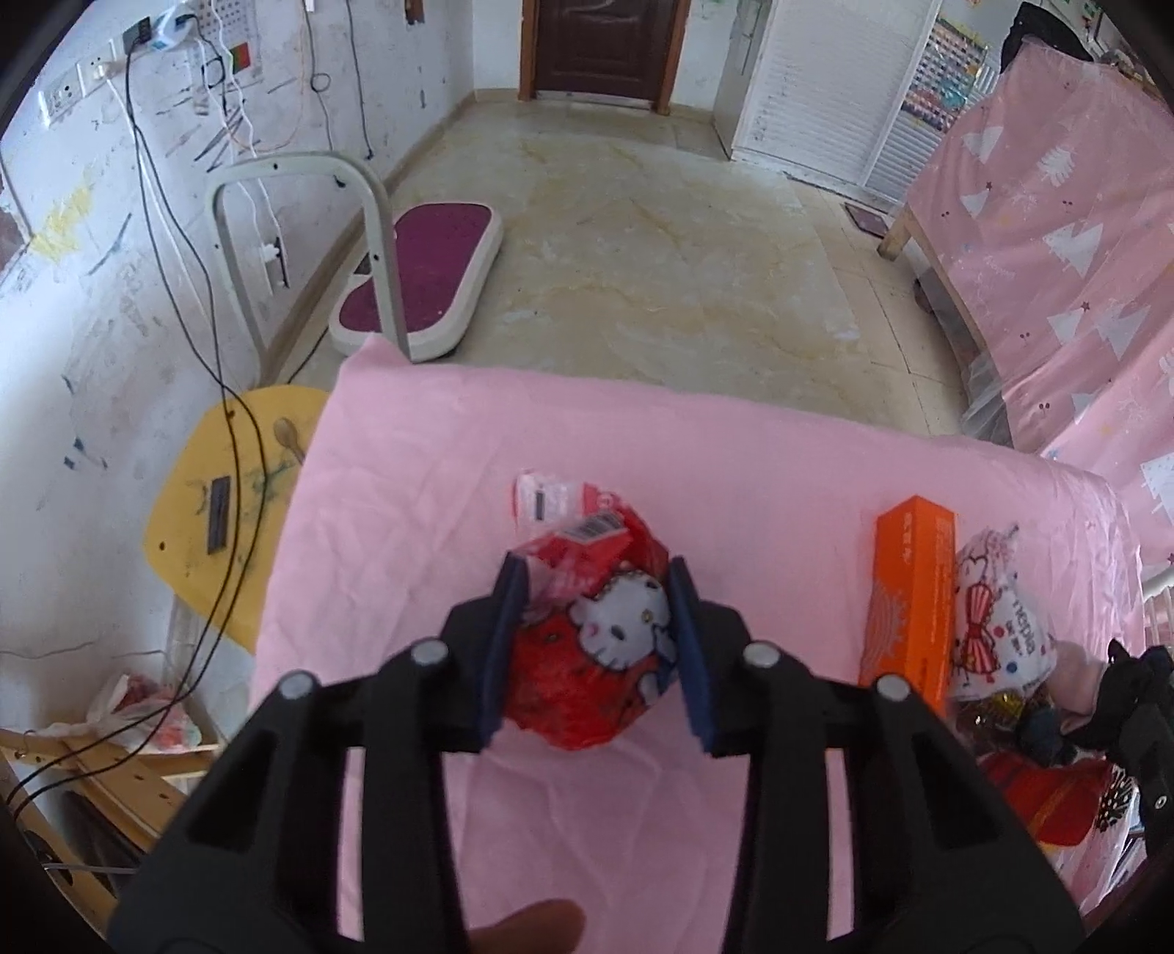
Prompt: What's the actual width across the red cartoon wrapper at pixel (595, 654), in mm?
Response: 33 millimetres

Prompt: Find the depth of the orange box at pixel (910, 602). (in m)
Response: 0.111 metres

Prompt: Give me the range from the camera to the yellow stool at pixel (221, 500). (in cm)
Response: 43.1 centimetres

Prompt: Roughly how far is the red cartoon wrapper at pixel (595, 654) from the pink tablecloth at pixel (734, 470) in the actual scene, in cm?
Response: 8.2 centimetres

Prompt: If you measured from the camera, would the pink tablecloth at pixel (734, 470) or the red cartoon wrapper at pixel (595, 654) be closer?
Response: the red cartoon wrapper

